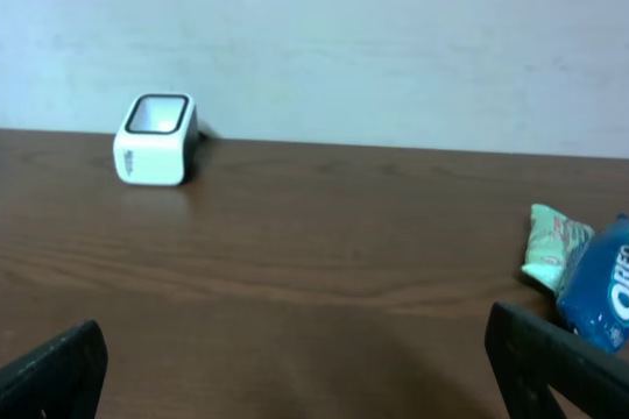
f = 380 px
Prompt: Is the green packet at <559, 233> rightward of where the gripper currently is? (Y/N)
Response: Y

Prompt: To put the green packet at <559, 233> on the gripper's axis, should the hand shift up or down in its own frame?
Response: In the gripper's frame, the vertical direction toward the green packet at <559, 233> is down.

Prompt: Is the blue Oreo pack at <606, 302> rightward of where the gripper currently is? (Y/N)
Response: Y

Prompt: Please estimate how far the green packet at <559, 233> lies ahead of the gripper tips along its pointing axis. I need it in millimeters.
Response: About 247 mm along the axis.

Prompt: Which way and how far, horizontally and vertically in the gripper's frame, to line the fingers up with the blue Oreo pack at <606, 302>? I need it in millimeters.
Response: It's 234 mm right and 105 mm down in the gripper's frame.

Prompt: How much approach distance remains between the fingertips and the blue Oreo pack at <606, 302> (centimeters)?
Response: Around 15.1 cm forward.

